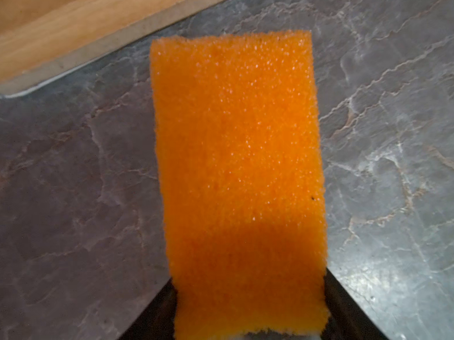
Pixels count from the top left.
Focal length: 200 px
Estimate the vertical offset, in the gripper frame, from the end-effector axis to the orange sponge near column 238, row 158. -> For the arm to point straight at the orange sponge near column 238, row 158, its up/down shift in the gripper's own frame is 2 in up.
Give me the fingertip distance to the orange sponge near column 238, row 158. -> The Euclidean distance from the gripper fingertips to the orange sponge near column 238, row 158 is 2 in.
